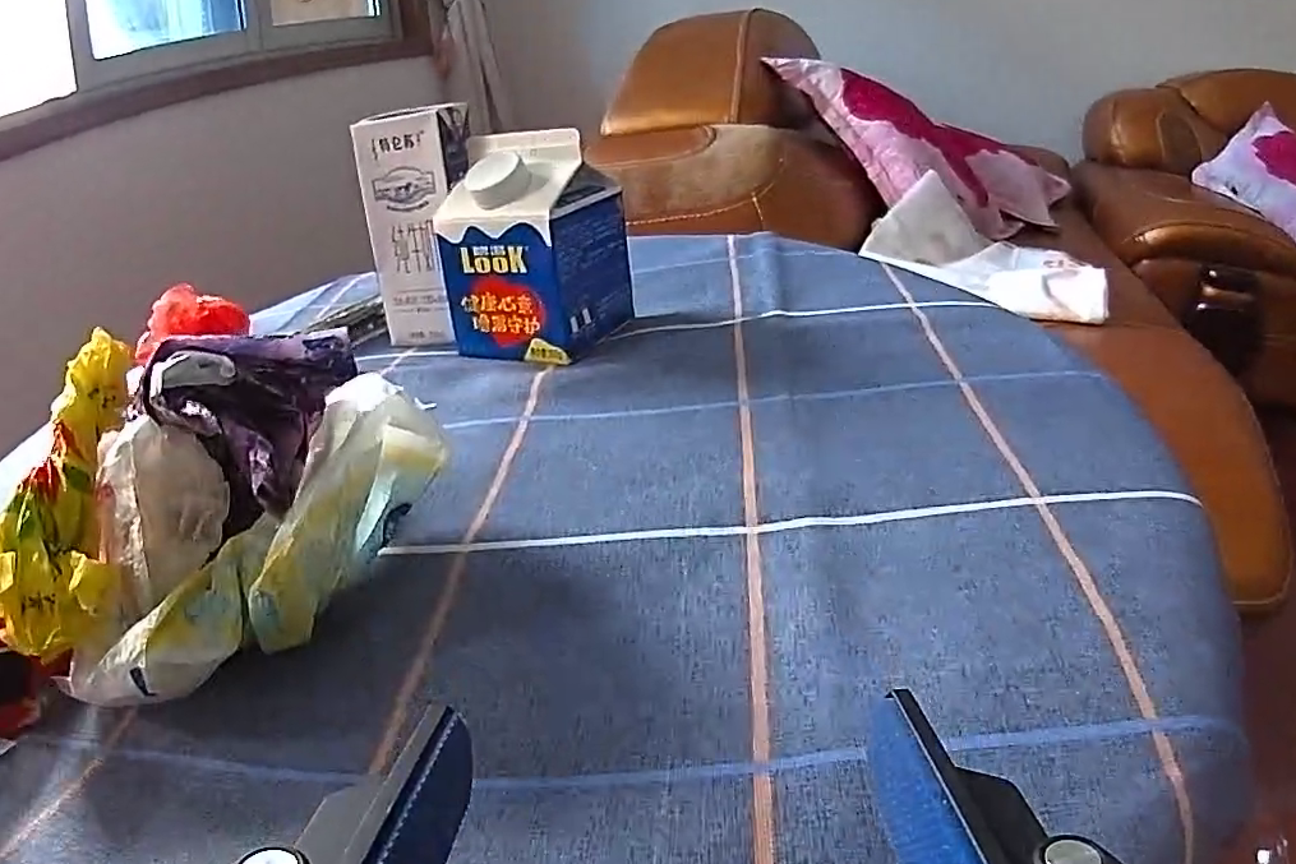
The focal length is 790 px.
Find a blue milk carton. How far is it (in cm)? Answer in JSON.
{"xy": [533, 238], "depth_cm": 33.3}
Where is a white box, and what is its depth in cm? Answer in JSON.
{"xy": [413, 156], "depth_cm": 35.0}
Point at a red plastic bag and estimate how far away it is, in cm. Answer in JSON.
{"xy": [185, 312], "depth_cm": 29.8}
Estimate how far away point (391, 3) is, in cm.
192.0
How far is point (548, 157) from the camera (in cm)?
33.9
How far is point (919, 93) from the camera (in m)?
2.08
